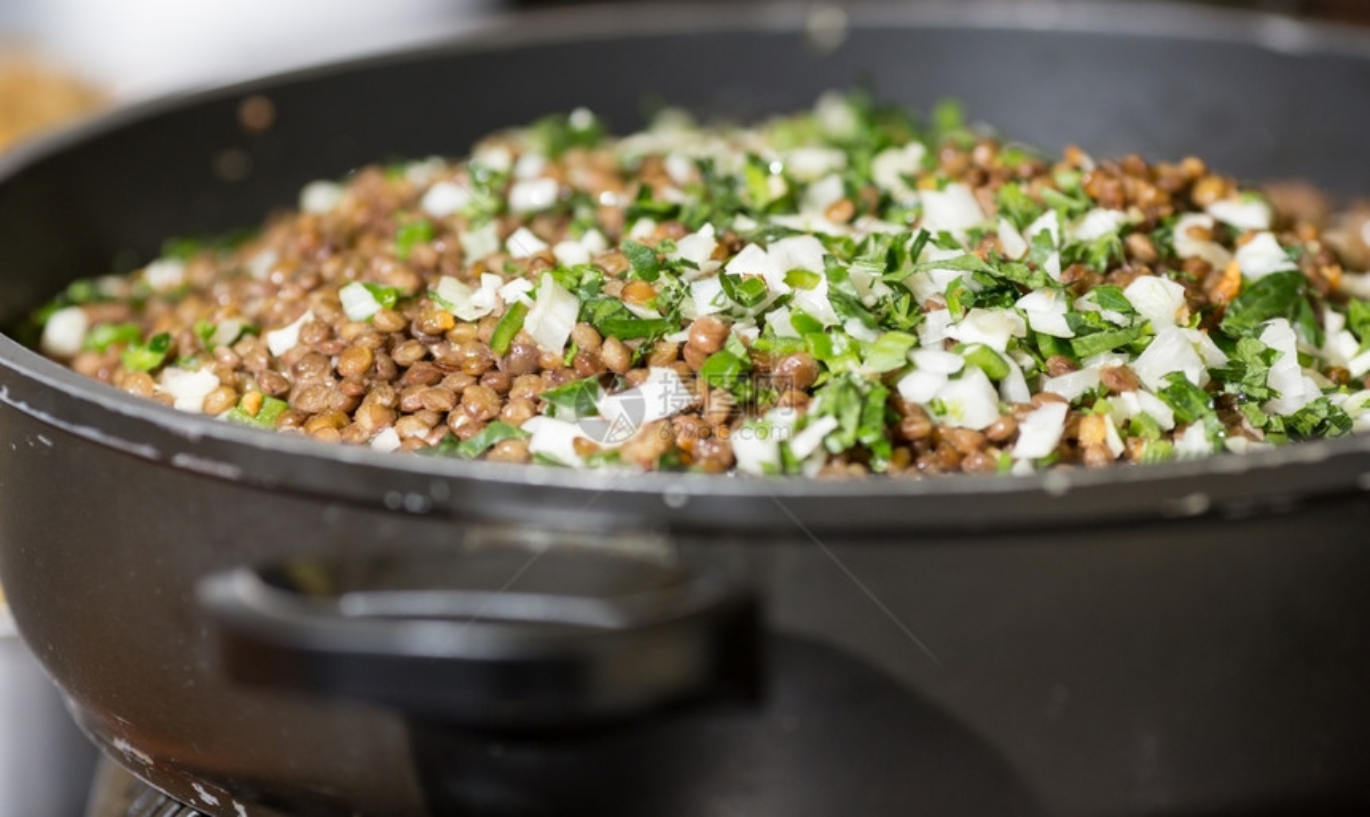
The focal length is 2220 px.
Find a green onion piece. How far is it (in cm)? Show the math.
Location: (1106, 341)
Endpoints: (1071, 349), (1146, 330)
Size in the image = sqrt((1146 - 1071)**2 + (349 - 330)**2) = 77 px
Actual size ~ 1.5 cm
Distance from the camera = focal length * actual size / size in the image = 2220 * 1.5 / 77 = 43.2 cm
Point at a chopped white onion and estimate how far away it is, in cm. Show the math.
Location: (1286, 370)
Endpoints: (1276, 319), (1292, 413)
Size in the image = sqrt((1292 - 1276)**2 + (413 - 319)**2) = 95 px
Actual size ~ 1.9 cm
Distance from the camera = focal length * actual size / size in the image = 2220 * 1.9 / 95 = 44.4 cm
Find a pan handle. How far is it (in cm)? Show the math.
Location: (491, 634)
Endpoints: (214, 620), (759, 644)
Size in the image = sqrt((759 - 214)**2 + (644 - 620)**2) = 546 px
Actual size ~ 8.6 cm
Distance from the camera = focal length * actual size / size in the image = 2220 * 8.6 / 546 = 35.0 cm
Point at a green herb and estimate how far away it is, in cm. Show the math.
Location: (856, 418)
Endpoints: (833, 379), (884, 469)
Size in the image = sqrt((884 - 833)**2 + (469 - 379)**2) = 103 px
Actual size ~ 1.8 cm
Distance from the camera = focal length * actual size / size in the image = 2220 * 1.8 / 103 = 38.8 cm
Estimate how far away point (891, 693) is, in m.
0.361
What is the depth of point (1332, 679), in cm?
36.9
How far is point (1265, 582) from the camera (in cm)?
35.7
